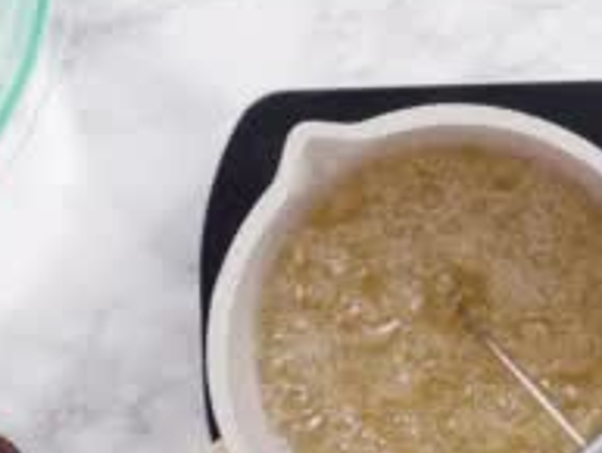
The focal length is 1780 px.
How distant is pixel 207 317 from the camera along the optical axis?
0.84 m

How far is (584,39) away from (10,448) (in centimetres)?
36

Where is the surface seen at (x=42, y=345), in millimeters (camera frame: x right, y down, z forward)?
(-134, 62, 953)

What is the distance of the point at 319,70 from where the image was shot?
0.93 meters

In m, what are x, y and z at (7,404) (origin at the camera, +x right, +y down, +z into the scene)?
(-0.15, 0.09, 0.96)

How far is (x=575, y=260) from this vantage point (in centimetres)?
83

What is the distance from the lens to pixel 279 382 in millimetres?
844

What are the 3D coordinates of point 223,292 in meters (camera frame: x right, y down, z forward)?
(-0.03, 0.03, 0.79)

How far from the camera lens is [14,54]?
35.0 inches

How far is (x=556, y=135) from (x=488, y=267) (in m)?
0.09

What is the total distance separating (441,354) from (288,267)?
0.08 metres

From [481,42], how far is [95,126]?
205 mm

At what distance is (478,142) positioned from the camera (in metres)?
0.82

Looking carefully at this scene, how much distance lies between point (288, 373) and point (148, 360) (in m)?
0.12

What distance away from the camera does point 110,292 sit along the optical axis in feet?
3.10

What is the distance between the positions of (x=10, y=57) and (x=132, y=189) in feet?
0.32

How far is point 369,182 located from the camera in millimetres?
837

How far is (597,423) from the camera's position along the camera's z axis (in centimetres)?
83
